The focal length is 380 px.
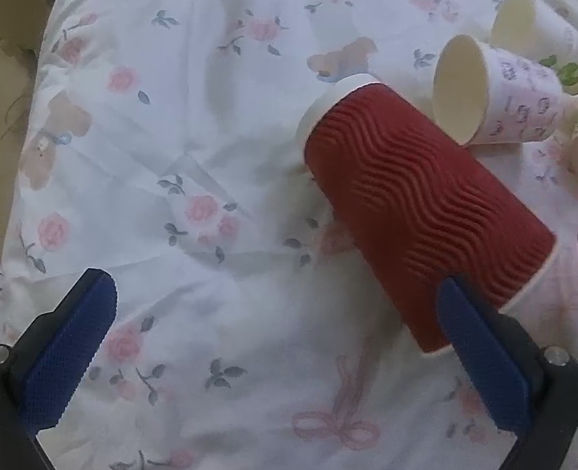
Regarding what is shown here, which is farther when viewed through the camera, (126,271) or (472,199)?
(126,271)

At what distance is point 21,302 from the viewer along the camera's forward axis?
17.4cm

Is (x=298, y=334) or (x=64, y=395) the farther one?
(x=298, y=334)

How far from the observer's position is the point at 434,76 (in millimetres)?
227

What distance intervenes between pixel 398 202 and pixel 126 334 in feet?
0.48

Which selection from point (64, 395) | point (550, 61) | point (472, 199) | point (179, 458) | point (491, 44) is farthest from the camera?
point (491, 44)

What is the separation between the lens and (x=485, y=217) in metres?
0.14

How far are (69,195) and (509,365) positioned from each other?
0.697ft

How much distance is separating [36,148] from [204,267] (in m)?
0.13

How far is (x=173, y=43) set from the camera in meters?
0.23

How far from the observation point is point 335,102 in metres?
0.17

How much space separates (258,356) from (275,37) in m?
0.20

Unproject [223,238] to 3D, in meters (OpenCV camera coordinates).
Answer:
(-0.036, 0.002, 0.206)

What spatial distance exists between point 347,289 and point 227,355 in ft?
0.23

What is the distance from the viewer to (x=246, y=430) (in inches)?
6.96

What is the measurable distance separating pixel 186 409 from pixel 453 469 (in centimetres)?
15.5

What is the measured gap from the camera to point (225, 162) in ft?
0.70

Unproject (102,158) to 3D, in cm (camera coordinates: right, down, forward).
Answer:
(-10.7, -4.1, 19.6)

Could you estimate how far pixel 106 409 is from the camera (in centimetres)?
16.8

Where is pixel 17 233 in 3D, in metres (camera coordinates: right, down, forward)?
(-0.157, 0.006, 0.181)

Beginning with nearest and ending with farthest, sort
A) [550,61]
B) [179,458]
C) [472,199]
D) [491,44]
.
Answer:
[472,199]
[179,458]
[550,61]
[491,44]

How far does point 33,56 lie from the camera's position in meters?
0.75

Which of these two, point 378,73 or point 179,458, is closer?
point 179,458
